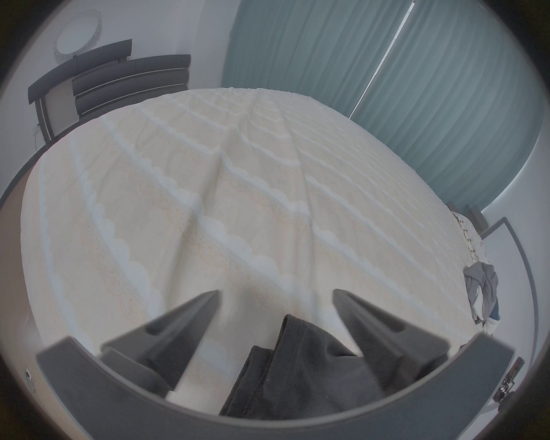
Q1. How far is the surface at (181,194) to the surface at (340,164)? No need to be exact. Say it as you would aloud.
A1. thirty centimetres

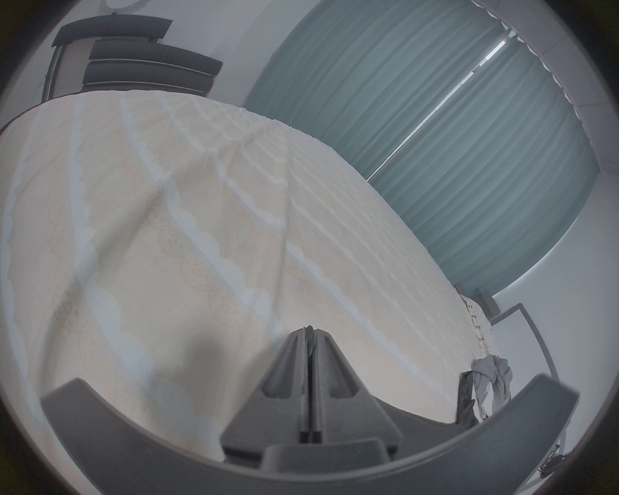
Q2. How far is the surface at (286,353) to the surface at (353,105)? No need to be exact. Say it as you would aloud.
A2. one hundred sixty-eight centimetres

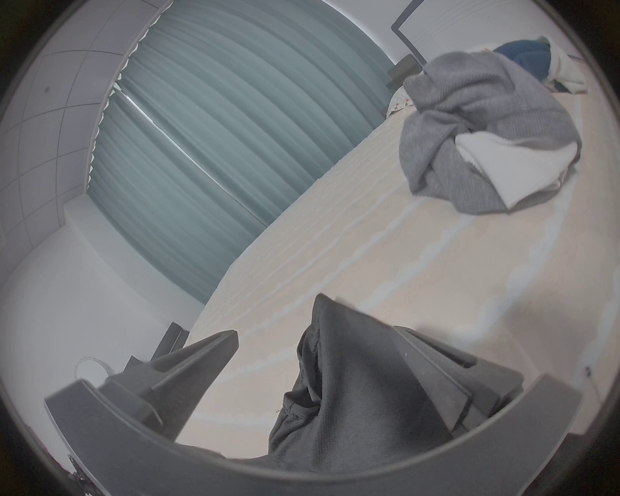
Q3. How far is the surface at (262,190) to the surface at (297,283)? No need to be exact. Say it as you would aloud.
A3. one hundred twenty-one centimetres

